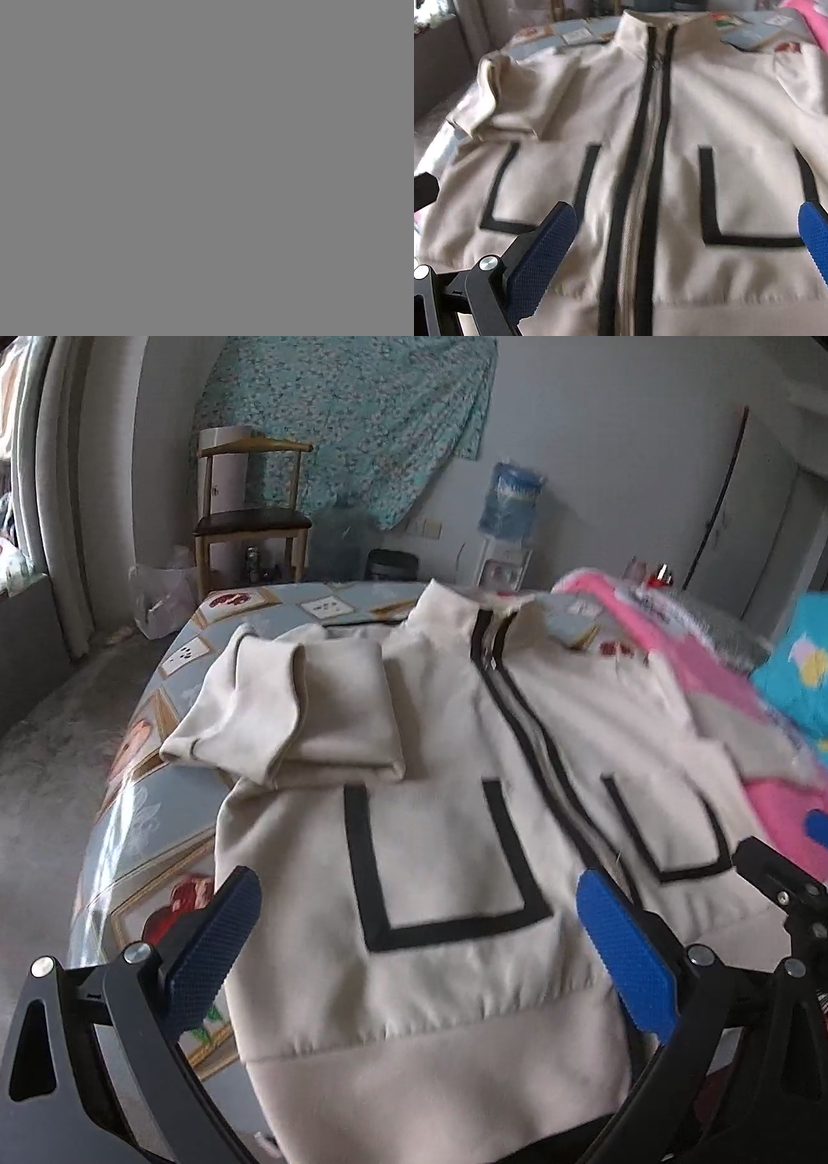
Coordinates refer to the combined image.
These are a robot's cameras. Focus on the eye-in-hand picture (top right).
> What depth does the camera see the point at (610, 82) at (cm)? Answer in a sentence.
The camera is separated from the point at (610, 82) by 41.3 cm.
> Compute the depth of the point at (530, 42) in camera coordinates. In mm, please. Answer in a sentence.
The estimated depth of the point at (530, 42) from the camera is 566 mm.
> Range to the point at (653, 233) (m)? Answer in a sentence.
In this image, the depth of the point at (653, 233) is roughly 0.240 m.
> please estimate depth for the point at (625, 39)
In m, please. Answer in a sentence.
The depth of the point at (625, 39) is 0.458 m.
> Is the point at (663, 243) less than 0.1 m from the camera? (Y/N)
N
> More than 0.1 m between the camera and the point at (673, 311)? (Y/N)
Y
